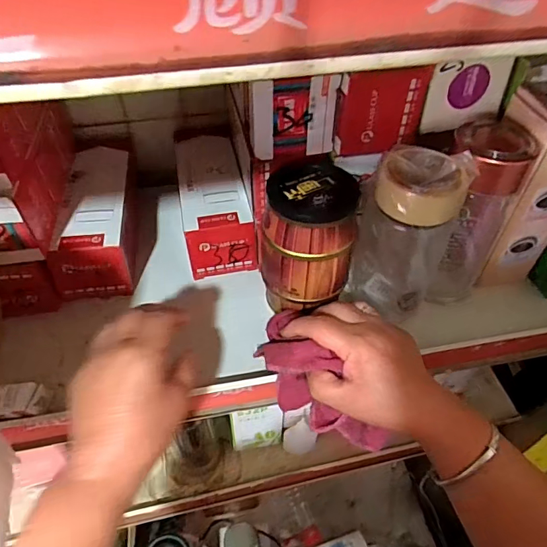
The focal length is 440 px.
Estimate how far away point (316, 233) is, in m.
0.358
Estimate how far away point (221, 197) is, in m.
0.467
